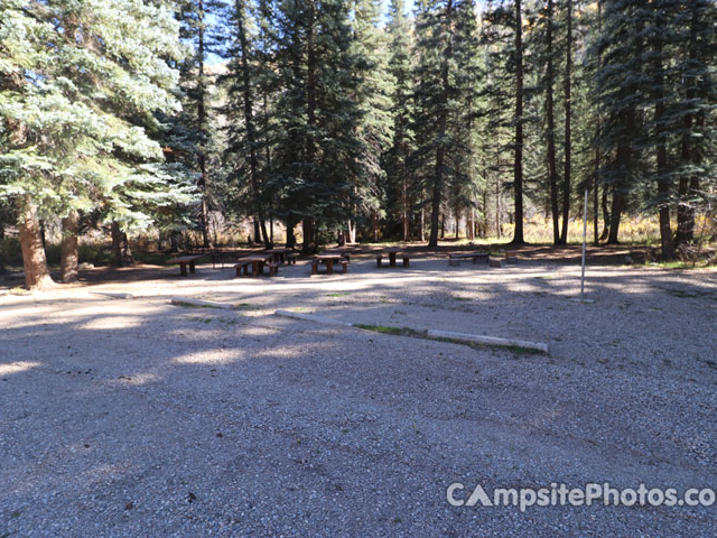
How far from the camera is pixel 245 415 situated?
138 inches

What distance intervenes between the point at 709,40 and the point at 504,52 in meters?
8.96

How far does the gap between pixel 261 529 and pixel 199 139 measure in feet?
57.7

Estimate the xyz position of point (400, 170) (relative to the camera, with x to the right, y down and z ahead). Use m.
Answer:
(3.03, -7.06, 25.69)

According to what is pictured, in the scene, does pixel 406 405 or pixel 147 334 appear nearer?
pixel 406 405

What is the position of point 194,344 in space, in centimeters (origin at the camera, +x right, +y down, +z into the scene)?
(-254, 117, 558)

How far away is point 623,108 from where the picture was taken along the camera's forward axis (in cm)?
1289

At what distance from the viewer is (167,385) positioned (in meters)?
4.20

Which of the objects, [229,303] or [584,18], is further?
[584,18]

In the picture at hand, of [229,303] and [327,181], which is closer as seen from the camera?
[229,303]

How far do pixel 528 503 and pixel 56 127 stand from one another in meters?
11.6

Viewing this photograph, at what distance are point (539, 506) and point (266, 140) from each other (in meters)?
19.2

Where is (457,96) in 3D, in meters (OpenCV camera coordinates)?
(5.49, -9.52, 19.69)

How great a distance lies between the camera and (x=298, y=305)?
792cm

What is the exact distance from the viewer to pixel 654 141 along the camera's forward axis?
1224cm

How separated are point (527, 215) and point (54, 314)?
135 feet

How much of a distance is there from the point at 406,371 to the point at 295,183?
1361cm

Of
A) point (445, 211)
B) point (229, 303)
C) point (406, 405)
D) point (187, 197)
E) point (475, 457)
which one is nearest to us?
point (475, 457)

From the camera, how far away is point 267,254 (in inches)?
553

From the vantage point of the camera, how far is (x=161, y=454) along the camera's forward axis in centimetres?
292

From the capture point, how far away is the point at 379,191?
77.1ft

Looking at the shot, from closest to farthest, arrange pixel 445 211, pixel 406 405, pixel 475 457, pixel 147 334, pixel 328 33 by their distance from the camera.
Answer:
1. pixel 475 457
2. pixel 406 405
3. pixel 147 334
4. pixel 328 33
5. pixel 445 211

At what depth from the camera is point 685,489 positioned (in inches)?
96.5
